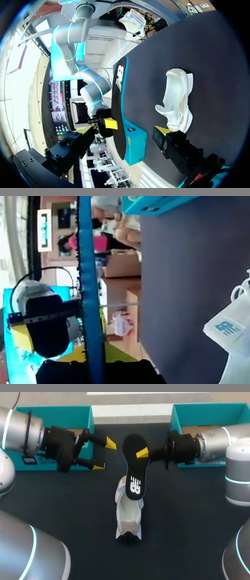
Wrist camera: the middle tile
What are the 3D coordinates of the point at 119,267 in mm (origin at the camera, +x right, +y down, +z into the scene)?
(-87, -402, 3136)

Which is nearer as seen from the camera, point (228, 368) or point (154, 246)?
point (228, 368)

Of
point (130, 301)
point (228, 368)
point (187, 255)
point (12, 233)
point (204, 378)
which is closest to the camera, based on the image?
point (228, 368)

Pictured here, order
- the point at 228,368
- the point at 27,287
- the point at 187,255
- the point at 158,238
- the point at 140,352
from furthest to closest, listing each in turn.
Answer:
the point at 140,352, the point at 158,238, the point at 187,255, the point at 27,287, the point at 228,368

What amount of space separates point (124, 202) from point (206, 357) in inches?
23.08

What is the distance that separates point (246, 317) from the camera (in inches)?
6.16

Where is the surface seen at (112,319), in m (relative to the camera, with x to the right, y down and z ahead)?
(-0.186, 0.449, 2.677)

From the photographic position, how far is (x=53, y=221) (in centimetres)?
592.4

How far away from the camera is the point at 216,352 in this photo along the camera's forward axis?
379 mm

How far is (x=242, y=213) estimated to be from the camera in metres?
0.27

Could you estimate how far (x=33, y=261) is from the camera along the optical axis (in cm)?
606.9

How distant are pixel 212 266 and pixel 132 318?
6.668 ft

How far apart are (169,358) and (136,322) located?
1592 millimetres

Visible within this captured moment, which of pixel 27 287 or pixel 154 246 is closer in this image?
pixel 27 287

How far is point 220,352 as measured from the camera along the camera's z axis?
363 mm

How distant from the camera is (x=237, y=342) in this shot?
14.3cm

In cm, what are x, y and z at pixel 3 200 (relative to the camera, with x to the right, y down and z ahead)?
(-404.1, -303.3, 448.9)

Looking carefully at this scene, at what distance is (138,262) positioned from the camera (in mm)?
3221

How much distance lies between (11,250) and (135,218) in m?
5.20

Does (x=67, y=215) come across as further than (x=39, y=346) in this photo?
Yes

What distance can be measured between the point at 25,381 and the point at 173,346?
1.40 m

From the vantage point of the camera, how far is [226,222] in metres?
0.32

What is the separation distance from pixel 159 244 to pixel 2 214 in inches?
248.07
